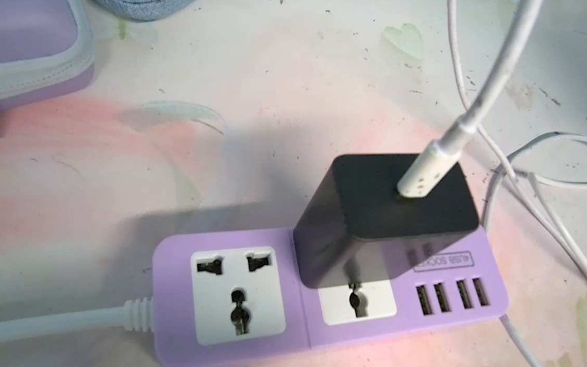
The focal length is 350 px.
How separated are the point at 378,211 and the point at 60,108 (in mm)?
162

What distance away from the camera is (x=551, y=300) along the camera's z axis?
0.202 meters

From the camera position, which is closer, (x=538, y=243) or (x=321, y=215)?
(x=321, y=215)

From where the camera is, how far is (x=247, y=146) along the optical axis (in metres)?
0.195

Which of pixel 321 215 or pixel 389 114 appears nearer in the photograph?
pixel 321 215

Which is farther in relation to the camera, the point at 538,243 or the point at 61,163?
the point at 538,243

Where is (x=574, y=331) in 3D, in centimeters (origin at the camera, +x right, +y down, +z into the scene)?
(16.6, 8.2, 19.6)

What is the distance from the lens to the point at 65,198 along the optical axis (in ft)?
0.519

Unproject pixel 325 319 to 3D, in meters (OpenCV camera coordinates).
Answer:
(0.013, 0.051, 0.133)

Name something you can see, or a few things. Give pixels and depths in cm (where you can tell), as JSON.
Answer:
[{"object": "black adapter", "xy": [386, 214], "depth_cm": 10.4}, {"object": "purple power strip", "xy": [328, 299], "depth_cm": 13.7}, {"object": "white cable", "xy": [520, 32]}]

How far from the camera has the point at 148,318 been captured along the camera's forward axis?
134 mm

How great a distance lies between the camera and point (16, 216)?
150mm

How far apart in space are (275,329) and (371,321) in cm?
4.0

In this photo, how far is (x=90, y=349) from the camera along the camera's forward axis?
0.134 metres

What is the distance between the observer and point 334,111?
0.222m

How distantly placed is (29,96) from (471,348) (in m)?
0.245

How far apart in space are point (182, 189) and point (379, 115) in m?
0.131

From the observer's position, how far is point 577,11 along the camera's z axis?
361mm
